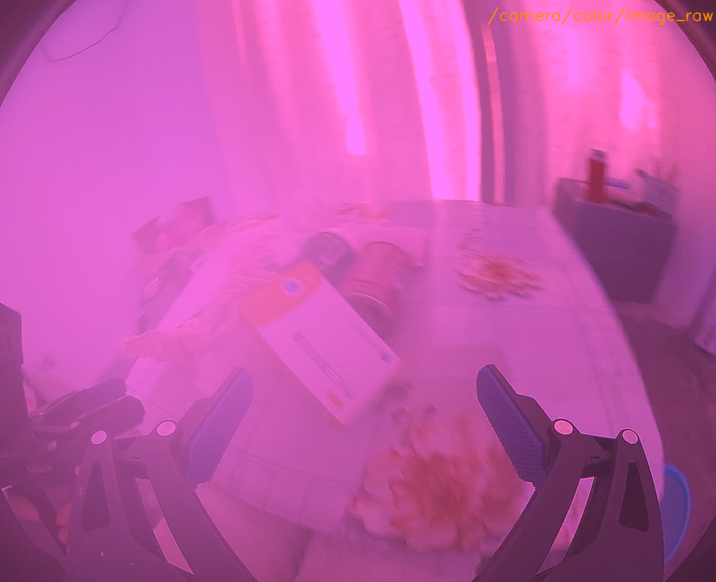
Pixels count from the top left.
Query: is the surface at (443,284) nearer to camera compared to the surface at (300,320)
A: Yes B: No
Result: B
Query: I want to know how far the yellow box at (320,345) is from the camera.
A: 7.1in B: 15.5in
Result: A
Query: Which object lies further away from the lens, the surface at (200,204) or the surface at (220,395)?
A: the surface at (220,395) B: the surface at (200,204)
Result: B
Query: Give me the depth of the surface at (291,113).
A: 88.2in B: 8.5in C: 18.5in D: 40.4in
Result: D
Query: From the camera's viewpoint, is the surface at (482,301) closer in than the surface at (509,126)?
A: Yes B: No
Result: A
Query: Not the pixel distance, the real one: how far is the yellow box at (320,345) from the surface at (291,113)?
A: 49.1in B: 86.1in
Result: A
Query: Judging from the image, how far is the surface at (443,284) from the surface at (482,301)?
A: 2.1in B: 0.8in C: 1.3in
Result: A
